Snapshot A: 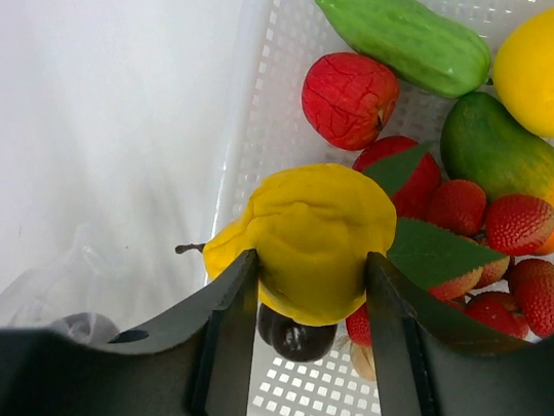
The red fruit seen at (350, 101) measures 0.07 m across.
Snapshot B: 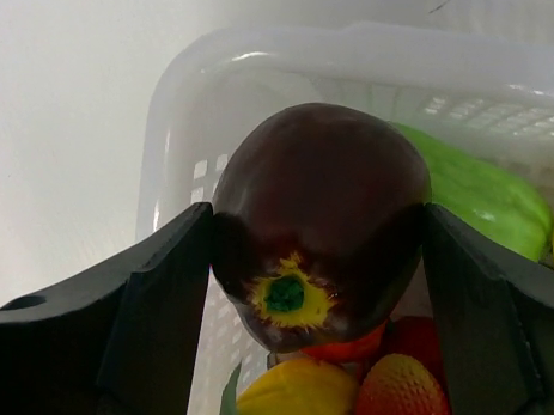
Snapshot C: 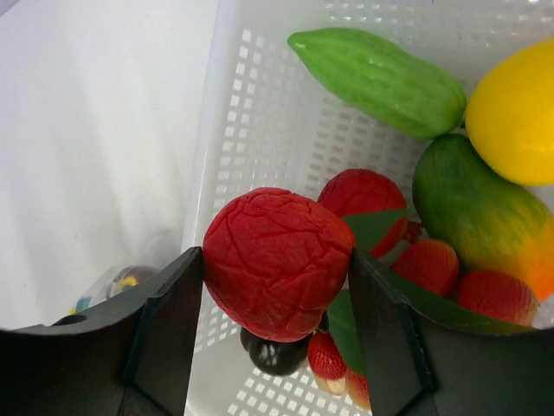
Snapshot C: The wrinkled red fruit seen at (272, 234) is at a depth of 0.13 m.
